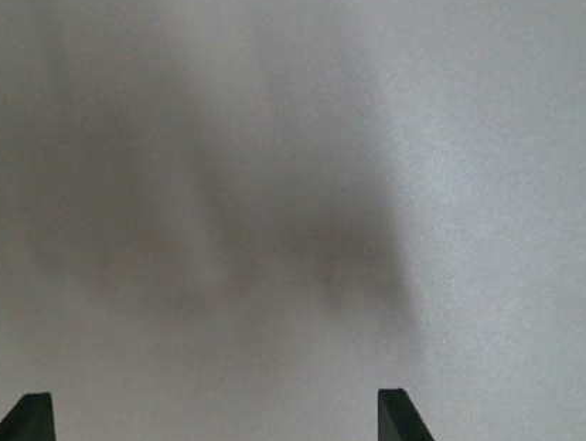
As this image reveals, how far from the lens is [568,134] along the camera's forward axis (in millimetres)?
220

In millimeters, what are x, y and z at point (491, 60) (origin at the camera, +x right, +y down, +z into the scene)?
(79, -64, 220)

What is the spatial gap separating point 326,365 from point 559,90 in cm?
14.5

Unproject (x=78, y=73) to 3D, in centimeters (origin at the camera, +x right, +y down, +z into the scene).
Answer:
(-9.6, -6.6, 23.7)

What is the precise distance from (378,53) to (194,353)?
150 mm

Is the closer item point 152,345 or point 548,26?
point 548,26

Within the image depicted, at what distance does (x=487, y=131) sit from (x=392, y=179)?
1.64 inches

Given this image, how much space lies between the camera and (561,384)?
0.226 m

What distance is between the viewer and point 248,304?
23.6cm

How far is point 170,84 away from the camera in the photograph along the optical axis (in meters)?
0.233

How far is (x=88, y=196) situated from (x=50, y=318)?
5.9cm

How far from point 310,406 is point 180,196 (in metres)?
0.105

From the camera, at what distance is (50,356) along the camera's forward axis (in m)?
0.247

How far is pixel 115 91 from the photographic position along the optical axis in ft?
0.773

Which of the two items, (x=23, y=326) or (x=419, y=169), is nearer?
(x=419, y=169)

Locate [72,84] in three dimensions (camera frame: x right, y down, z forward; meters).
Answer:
(-0.099, -0.061, 0.237)

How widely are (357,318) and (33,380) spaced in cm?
15.2

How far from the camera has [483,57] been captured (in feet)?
0.723

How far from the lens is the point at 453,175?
0.225 metres

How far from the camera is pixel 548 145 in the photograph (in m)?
0.221
